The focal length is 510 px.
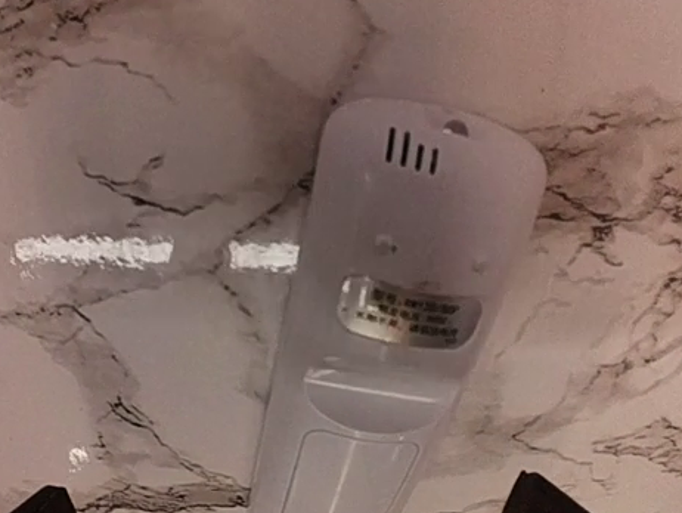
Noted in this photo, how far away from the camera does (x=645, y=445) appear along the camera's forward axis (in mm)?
148

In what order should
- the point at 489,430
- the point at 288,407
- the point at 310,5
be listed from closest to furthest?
1. the point at 310,5
2. the point at 288,407
3. the point at 489,430

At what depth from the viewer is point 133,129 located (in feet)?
0.326

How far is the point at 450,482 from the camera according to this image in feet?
0.494

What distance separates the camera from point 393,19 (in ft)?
0.298

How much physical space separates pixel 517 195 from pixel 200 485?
13.0cm

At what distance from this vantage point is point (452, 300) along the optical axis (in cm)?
9.6

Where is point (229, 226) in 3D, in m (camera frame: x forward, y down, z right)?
(0.110, -0.007, -0.024)

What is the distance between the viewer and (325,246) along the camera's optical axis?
0.098 m

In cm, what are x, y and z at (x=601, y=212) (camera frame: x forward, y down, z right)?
(10.9, -1.0, 6.2)

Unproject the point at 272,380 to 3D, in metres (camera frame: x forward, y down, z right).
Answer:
(0.120, 0.030, -0.016)

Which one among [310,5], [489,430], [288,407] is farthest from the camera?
[489,430]

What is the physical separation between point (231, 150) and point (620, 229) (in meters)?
0.093

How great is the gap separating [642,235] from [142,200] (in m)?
0.120

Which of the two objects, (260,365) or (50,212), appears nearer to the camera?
(50,212)

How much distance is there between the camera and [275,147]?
10.2cm

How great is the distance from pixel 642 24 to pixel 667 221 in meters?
0.048

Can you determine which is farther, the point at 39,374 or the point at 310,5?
the point at 39,374

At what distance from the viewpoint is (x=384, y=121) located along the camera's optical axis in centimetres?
9.1

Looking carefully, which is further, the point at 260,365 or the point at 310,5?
the point at 260,365

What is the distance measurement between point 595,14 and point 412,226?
6.1 centimetres

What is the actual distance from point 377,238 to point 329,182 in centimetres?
1.4

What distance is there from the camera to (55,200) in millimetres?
106
